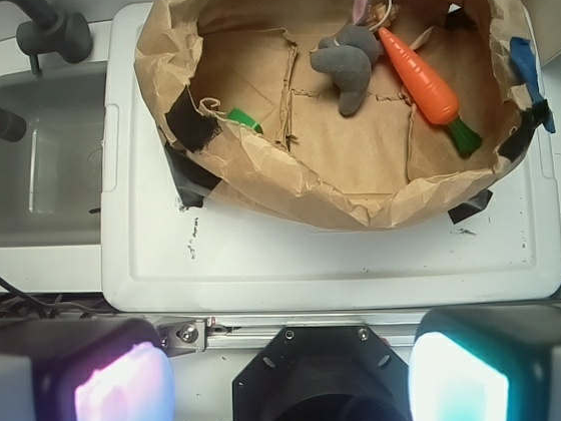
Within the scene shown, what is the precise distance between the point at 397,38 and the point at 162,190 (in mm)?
238

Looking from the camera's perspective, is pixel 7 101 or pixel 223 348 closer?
pixel 223 348

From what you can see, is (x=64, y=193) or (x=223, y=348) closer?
(x=223, y=348)

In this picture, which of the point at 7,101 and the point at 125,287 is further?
the point at 7,101

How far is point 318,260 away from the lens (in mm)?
278

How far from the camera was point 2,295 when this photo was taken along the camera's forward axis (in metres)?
0.291

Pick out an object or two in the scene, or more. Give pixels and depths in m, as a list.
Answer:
- white plastic countertop (325, 264): 0.278 m
- small molded sink (36, 158): 0.328 m
- dark curved faucet (59, 37): 0.296 m

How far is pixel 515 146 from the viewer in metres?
0.171

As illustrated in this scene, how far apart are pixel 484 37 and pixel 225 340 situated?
12.90 inches

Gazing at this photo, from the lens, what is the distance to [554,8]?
26.9cm

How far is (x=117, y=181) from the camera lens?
0.291m

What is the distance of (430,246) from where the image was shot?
27.8 centimetres

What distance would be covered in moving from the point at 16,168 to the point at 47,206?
0.056m

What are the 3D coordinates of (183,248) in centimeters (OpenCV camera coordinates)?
(-8.3, 3.2, 28.2)

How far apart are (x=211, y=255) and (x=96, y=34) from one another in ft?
0.836

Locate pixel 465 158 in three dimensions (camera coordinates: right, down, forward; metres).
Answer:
(0.160, -0.045, 0.283)

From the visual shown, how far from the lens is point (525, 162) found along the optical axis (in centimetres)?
28.7

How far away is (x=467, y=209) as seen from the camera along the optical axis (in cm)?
26.7
